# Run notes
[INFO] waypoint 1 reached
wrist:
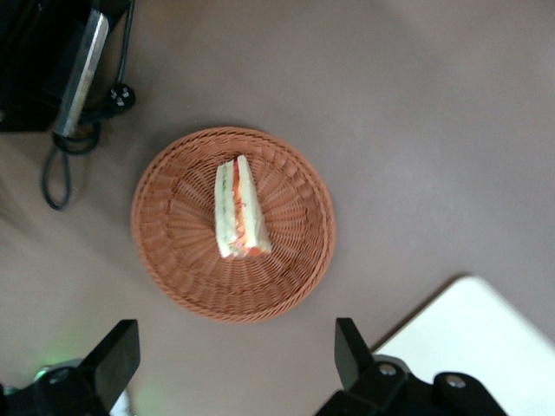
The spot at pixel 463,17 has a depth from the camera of 18.1 inches.
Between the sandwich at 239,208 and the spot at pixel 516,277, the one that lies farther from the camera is the spot at pixel 516,277.
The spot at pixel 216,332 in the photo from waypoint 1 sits 22.9 inches from the camera.
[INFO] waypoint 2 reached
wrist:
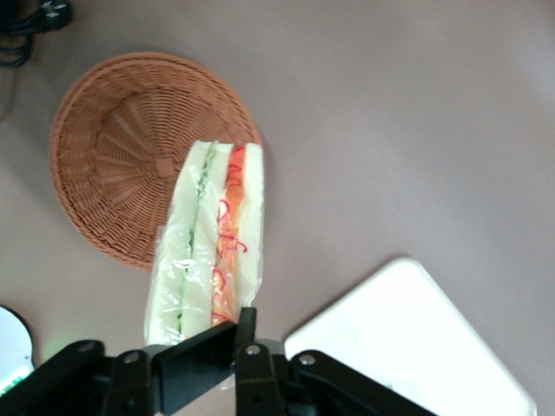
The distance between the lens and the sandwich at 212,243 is 6.2 inches.
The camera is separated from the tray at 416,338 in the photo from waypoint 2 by 21.2 inches.
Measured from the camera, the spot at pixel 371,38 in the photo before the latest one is 18.4 inches away.
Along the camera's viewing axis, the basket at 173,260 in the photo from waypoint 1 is 21.0 inches out.
